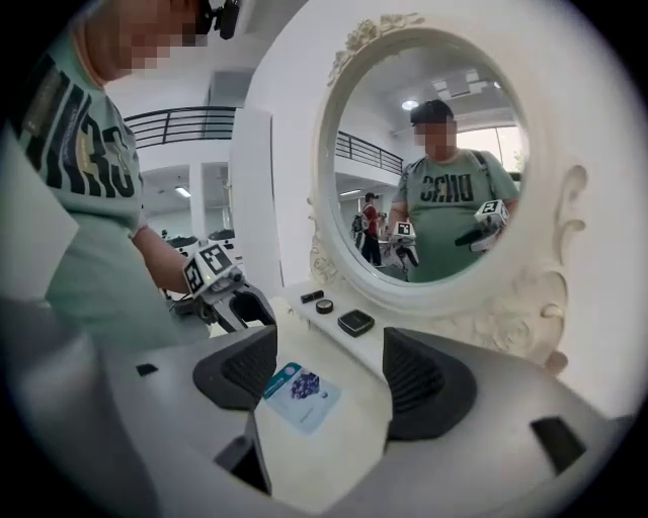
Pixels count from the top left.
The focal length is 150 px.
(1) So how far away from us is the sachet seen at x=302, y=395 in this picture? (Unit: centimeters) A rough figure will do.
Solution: About 25 centimeters
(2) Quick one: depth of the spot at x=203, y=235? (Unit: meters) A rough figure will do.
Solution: About 2.34 meters
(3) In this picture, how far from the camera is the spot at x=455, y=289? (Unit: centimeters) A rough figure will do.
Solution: About 20 centimeters
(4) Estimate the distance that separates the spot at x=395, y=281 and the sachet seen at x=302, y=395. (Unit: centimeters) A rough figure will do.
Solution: About 32 centimeters
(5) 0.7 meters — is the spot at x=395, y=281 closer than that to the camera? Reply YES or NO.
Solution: YES
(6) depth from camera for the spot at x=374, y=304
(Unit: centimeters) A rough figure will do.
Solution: About 35 centimeters
